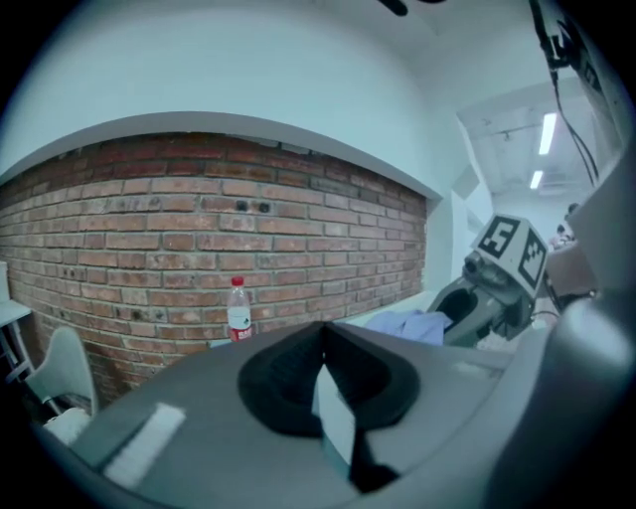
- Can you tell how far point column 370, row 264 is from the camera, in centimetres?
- 69.0 centimetres
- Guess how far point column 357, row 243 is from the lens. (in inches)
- 25.5 inches
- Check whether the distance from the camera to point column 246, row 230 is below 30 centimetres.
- No
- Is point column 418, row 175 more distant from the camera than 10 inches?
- Yes
